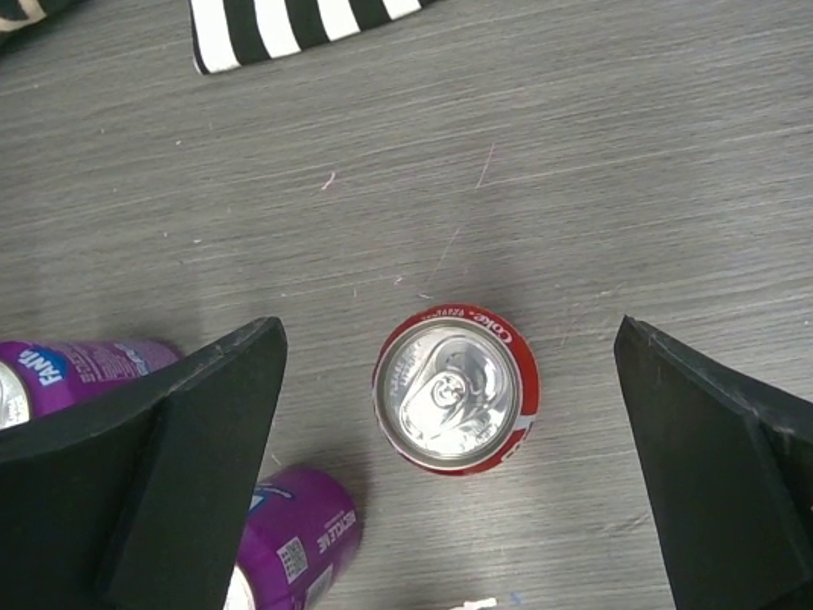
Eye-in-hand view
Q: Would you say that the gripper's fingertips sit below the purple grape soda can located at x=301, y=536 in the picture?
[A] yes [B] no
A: [B]
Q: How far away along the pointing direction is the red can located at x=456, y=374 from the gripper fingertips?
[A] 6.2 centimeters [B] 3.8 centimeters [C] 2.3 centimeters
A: [C]
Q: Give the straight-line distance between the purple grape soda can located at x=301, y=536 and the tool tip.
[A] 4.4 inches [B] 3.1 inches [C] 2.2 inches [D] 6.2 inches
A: [D]
